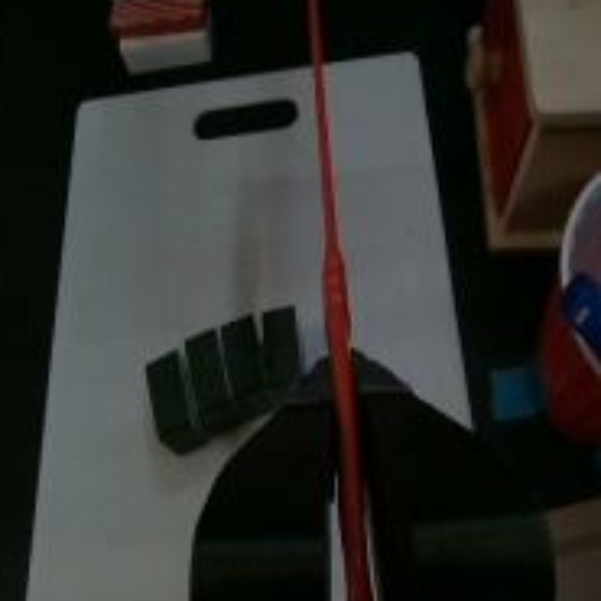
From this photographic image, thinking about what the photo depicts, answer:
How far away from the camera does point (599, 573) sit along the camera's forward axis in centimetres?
26.1

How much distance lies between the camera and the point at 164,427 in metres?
0.279

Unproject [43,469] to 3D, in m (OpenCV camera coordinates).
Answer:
(-0.158, 0.078, 0.315)

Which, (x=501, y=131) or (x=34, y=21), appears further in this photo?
(x=34, y=21)

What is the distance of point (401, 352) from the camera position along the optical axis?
1.028 ft

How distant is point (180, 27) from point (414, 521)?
37.6 centimetres

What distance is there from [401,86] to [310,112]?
0.069 meters

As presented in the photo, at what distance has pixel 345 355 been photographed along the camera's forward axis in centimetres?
12.3

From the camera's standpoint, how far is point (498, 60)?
0.307 metres

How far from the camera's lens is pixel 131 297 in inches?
13.62

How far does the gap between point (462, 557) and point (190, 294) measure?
290 mm

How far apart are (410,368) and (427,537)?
24.3 centimetres

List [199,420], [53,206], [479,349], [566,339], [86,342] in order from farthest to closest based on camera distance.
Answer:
[53,206]
[86,342]
[479,349]
[199,420]
[566,339]

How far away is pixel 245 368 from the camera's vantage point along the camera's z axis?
28.5 cm

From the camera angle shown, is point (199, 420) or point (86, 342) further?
point (86, 342)

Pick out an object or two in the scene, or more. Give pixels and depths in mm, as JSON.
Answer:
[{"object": "roll", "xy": [245, 368], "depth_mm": 285}]

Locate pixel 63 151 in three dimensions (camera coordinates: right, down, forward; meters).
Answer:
(-0.180, -0.085, 0.393)

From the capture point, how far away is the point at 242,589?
2.76 inches
